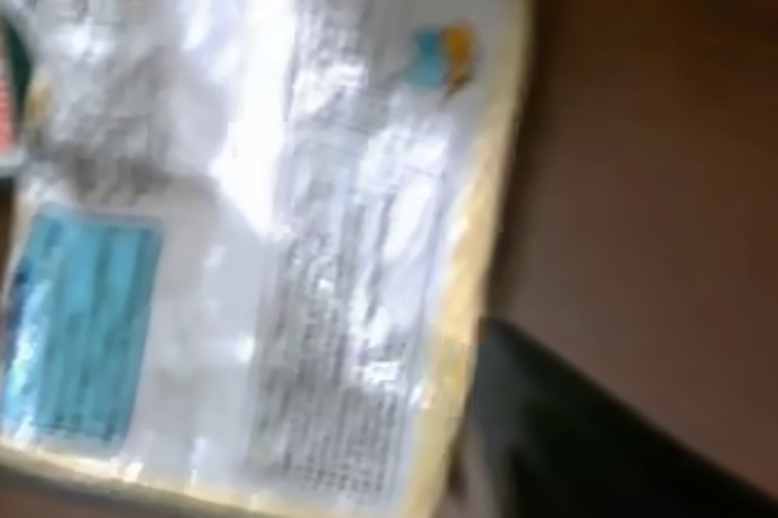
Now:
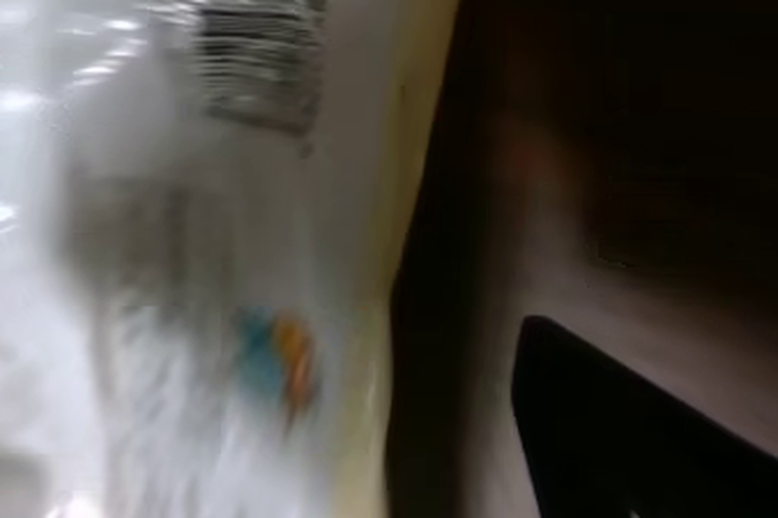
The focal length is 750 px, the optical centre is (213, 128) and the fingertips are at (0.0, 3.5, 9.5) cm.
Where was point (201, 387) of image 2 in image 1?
[376, 90]
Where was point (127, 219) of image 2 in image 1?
out of view
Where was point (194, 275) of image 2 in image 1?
[383, 8]
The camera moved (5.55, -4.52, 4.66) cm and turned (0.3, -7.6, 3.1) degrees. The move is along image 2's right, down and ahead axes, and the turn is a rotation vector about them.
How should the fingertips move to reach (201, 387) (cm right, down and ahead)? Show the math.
Match in image 1: (376, 90)
Lens distortion: small
Corrected for the turn = (376, 90) rotated by (-0.3, 7.6, -3.1) degrees = (481, 81)
Shift in y = 81 − 387 = -306 px
Pixels from centre = 81 − 128 = -47 px
Depth = (focal length × move down − pixels from centre × move ahead) / shift = (750 × (-4.52) − (-47) × 4.66) / (-306) = (-3390 − (-219.02)) / (-306) = -3170.98 / (-306) = 10.4 cm
Right of the camera = (x − centre x) × depth / focal length = (201 − 213) × 10.4 / 750 = -0.2 cm
Down from the camera = (y − centre y) × depth / focal length = (387 − 128) × 10.4 / 750 = 3.6 cm
Offset = (right, down, depth) − fingertips = (-0.2, 3.6, 10.4) − (0.0, 3.5, 9.5) = (-0.2, 0.1, 0.9) cm
If I closed now, would that point be between the fingertips? maybe
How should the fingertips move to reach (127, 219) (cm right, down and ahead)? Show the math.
Match in image 1: out of view, so can't triangulate
Depth ≈ 9.9 cm
Right of the camera = (x − centre x) × depth / focal length = (127 − 213) × 9.9 / 750 = -1.1 cm
Down from the camera = (y − centre y) × depth / focal length = (219 − 128) × 9.9 / 750 = 1.2 cm
Offset = (right, down, depth) − fingertips = (-1.1, 1.2, 9.9) − (0.0, 3.5, 9.5) = (-1.1, -2.3, 0.4) cm
If I closed now, would that point be between the fingertips? no
